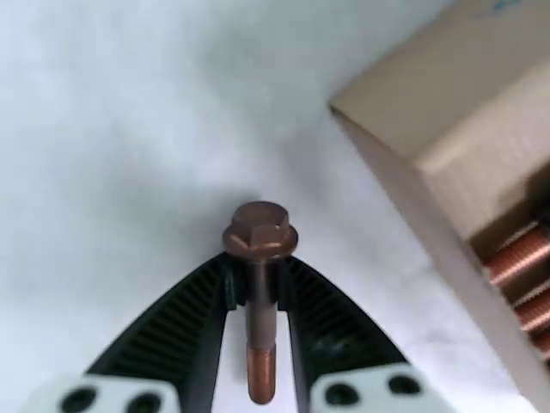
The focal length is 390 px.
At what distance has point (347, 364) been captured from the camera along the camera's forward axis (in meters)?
0.082

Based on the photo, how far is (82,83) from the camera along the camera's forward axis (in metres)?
0.106

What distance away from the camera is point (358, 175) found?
126mm

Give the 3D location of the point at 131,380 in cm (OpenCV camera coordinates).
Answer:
(-2.9, 3.5, 7.8)

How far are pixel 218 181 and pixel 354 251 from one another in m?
0.053

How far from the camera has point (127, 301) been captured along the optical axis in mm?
134

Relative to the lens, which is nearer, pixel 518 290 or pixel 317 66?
pixel 317 66

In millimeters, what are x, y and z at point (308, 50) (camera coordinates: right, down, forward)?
(10, -45, 111)

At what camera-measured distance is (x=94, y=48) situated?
0.104m

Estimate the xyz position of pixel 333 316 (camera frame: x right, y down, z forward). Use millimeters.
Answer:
(15, 27, 97)

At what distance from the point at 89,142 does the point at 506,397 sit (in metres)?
0.192

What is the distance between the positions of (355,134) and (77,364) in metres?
0.126

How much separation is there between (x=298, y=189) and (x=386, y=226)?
0.034 m

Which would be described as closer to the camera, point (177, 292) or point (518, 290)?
point (177, 292)

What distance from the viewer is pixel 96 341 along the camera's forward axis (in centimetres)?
13.9

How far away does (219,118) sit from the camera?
0.378 feet

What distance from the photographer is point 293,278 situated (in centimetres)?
11.2

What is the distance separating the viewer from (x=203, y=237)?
128 millimetres

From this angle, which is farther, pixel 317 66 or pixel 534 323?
pixel 534 323

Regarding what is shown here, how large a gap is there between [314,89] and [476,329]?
113mm

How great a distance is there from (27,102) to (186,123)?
0.042 metres
